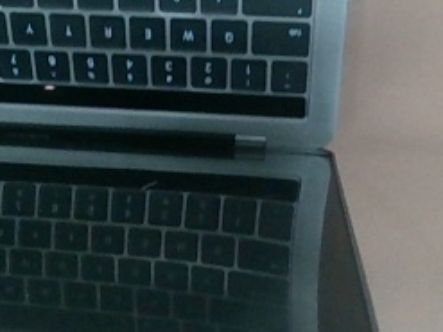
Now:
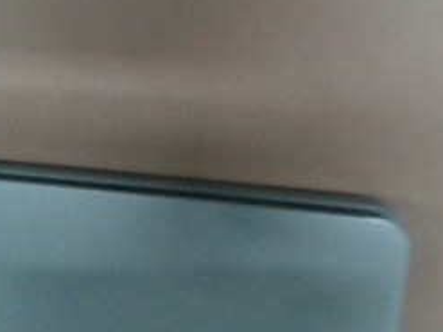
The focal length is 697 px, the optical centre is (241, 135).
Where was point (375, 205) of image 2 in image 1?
out of view
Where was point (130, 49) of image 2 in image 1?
out of view
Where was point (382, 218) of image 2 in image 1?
out of view
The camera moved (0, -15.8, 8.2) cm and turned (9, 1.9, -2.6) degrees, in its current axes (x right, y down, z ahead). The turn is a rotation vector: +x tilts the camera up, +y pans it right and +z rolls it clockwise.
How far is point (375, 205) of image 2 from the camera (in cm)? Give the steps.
In image 1: out of view, so can't triangulate
Depth: about 19.5 cm
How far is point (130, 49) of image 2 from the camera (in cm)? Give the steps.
In image 1: out of view, so can't triangulate
Depth: about 19.0 cm
